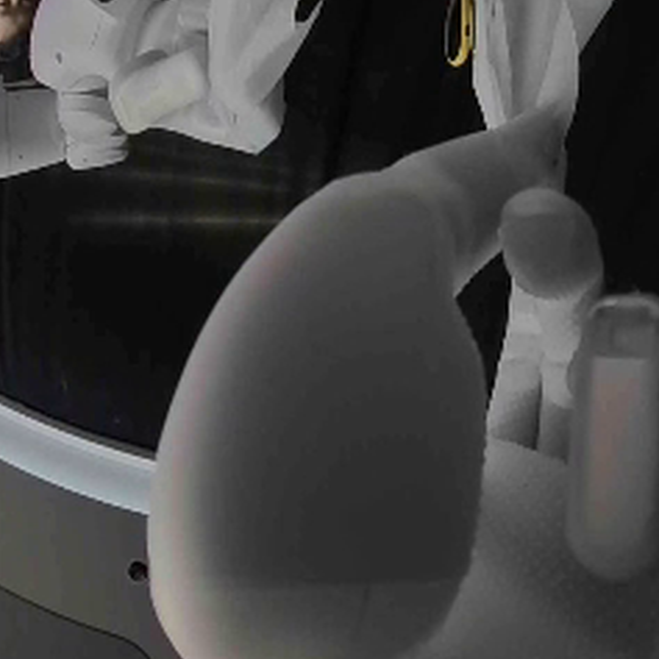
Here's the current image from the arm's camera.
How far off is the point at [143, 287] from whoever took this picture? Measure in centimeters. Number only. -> 136.2
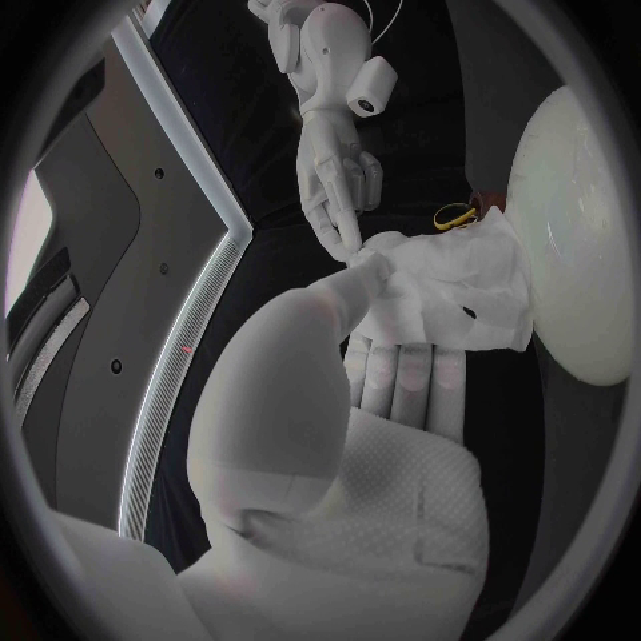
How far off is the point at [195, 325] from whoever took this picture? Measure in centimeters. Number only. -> 109.2
